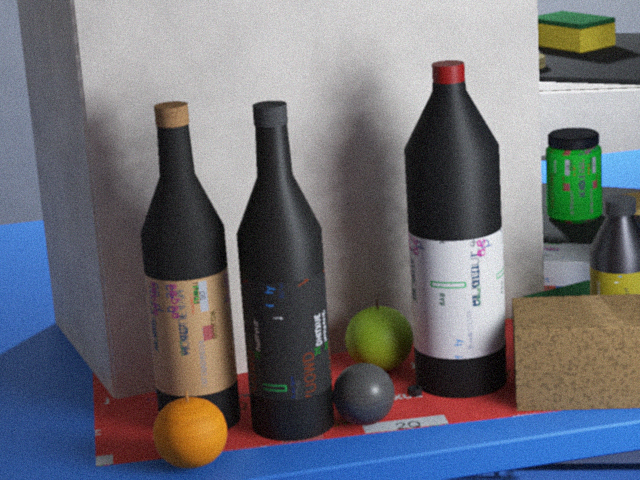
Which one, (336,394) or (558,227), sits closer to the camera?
(336,394)

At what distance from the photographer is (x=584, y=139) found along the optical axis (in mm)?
1968

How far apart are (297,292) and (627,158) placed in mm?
1022

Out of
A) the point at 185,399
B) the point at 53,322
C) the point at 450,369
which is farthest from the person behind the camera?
the point at 53,322

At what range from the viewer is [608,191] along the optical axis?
212.8 centimetres

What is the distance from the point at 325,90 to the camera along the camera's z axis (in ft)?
5.15

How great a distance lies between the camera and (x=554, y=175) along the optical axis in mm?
1990

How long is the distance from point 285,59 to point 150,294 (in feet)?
0.89

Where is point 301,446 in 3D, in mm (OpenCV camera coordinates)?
(-16, 184, 1438)

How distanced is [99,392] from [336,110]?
1.188 ft

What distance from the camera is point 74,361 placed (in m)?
1.68

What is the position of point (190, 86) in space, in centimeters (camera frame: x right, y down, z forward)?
(-12.2, -14.4, 151.7)

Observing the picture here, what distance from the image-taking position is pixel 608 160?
7.559 feet

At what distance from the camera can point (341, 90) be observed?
5.172 feet

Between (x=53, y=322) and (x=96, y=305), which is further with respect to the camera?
(x=53, y=322)

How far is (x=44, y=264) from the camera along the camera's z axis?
6.573 feet

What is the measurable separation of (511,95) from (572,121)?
1.34m
